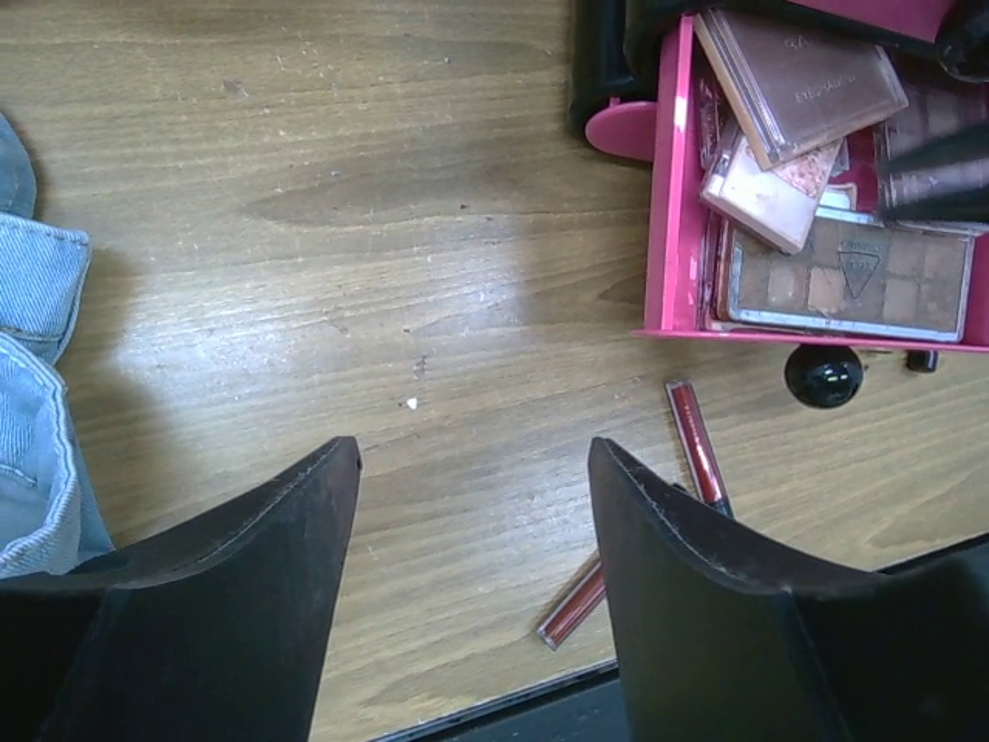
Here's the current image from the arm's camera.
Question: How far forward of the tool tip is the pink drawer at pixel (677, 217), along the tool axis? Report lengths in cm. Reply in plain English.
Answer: The axial distance from the jaws to the pink drawer is 10.9 cm.

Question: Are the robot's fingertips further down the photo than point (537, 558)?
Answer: No.

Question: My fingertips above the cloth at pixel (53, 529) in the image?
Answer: Yes.

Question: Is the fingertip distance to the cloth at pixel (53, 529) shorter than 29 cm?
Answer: yes

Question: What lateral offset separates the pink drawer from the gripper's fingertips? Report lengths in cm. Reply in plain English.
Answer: The off-center distance of the pink drawer from the gripper centerline is 7.3 cm to the right.

